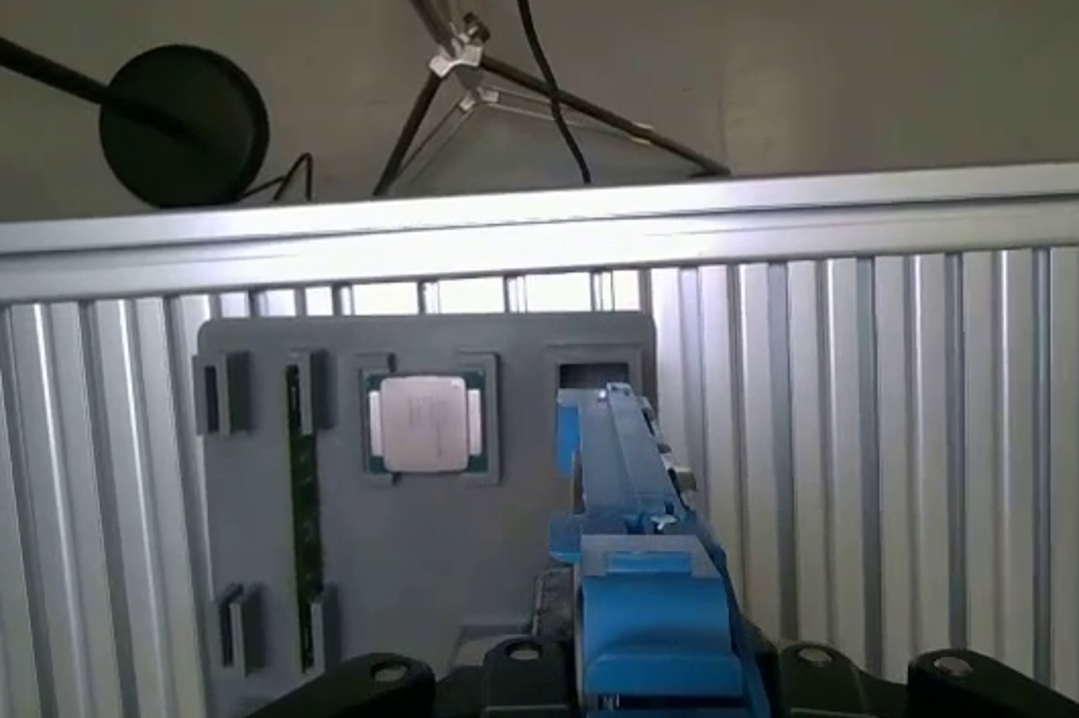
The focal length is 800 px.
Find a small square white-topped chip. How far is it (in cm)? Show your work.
Position in the image: (424, 407)
Endpoints: (424, 377), (424, 472)
Size in pixels = 472 − 377 = 95 px
True size ≈ 4.2 cm
Depth = focal length × true size / size in pixels = 800 × 4.2 / 95 = 35.4 cm
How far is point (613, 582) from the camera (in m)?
0.104
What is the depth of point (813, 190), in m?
0.360
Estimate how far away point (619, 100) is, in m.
1.140
